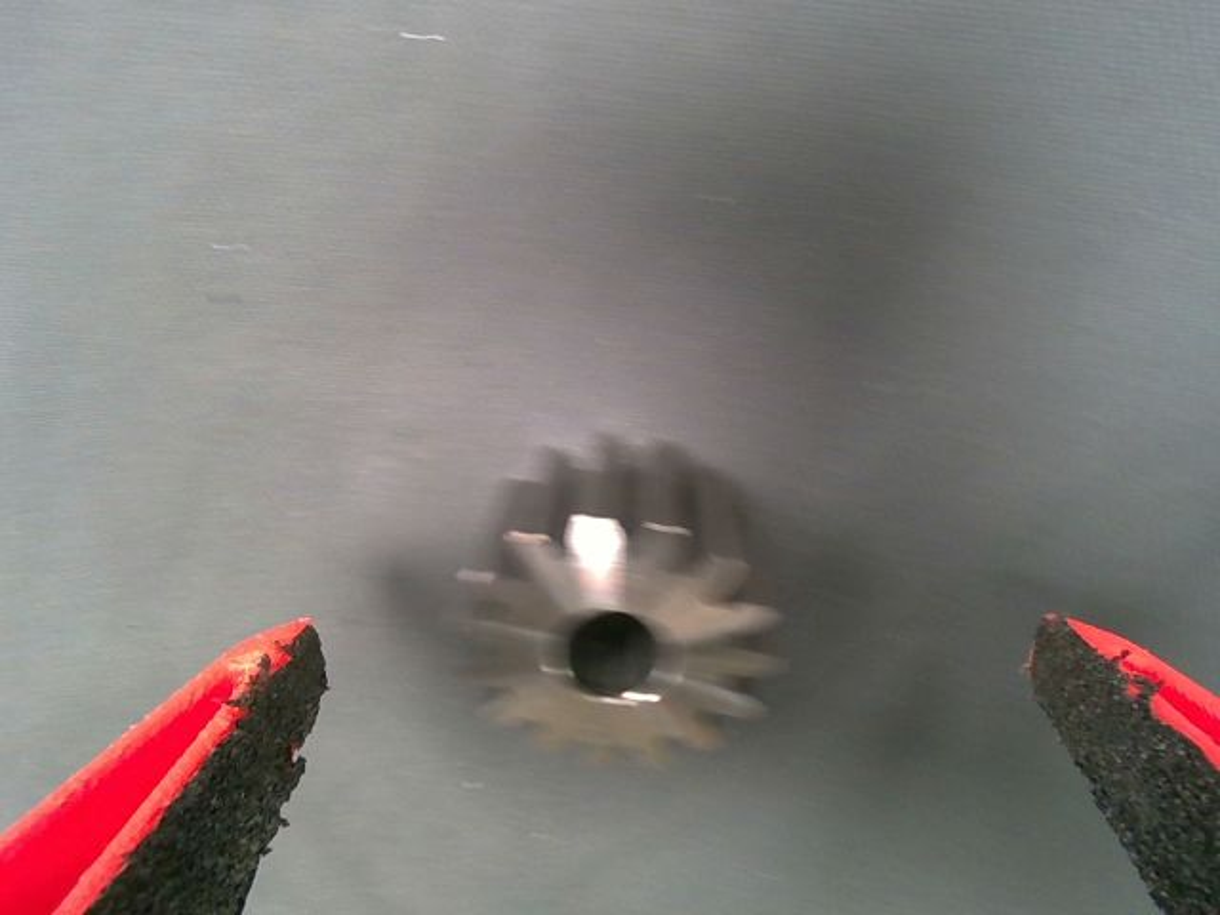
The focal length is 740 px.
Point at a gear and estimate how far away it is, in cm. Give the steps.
Position in the image: (599, 548)
Endpoints: (474, 636), (749, 575)
Size in the image = √((749 − 474)² + (636 − 575)²) = 282 px
True size ≈ 3.6 cm
Distance = focal length × true size ÷ size in the image = 740 × 3.6 ÷ 282 = 9.4 cm
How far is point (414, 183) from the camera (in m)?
0.094
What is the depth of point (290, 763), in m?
0.087
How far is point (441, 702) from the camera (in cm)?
13.2
